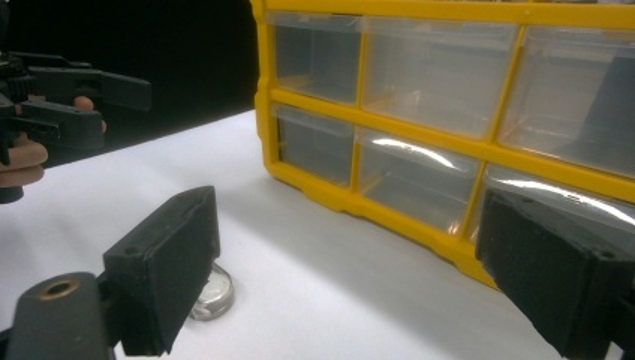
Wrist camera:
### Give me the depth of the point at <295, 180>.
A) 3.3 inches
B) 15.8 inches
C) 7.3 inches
B

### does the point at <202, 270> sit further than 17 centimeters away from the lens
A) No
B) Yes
A

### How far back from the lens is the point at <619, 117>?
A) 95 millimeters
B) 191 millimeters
B

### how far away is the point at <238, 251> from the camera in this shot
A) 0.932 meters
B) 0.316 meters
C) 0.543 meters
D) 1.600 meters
B

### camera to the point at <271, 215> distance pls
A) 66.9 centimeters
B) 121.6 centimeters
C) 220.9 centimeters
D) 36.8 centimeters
D

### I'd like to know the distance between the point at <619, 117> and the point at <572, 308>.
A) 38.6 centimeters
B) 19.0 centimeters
B

